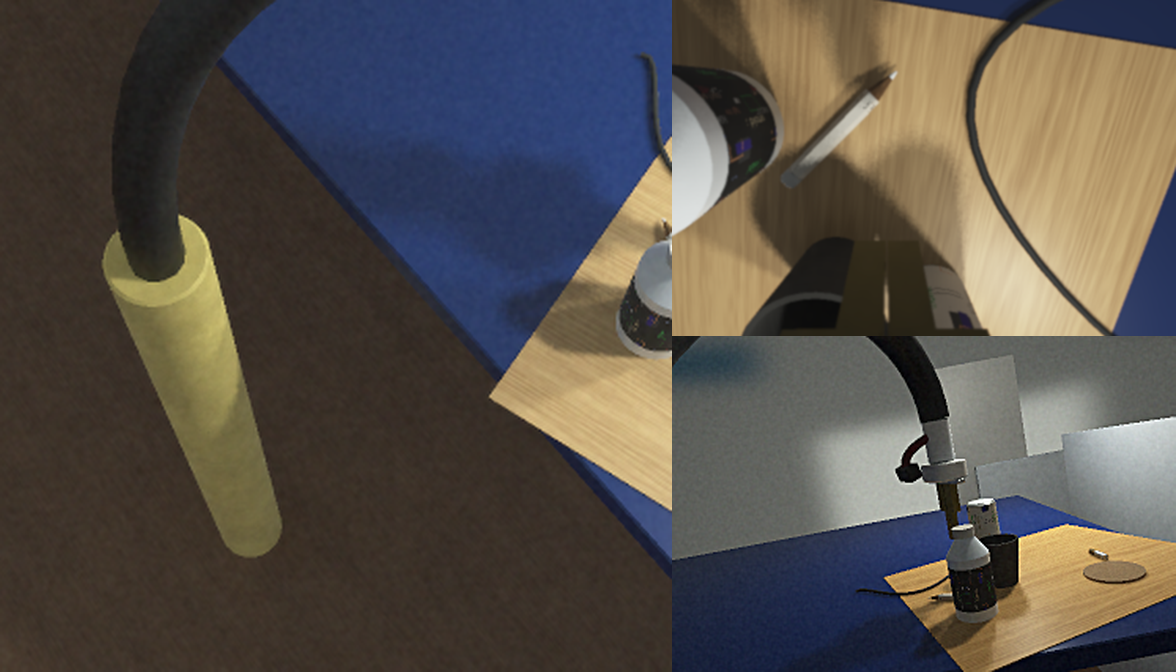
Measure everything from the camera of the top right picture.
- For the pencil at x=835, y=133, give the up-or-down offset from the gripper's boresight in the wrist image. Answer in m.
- 0.033 m up
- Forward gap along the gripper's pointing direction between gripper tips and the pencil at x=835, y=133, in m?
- approx. 0.078 m
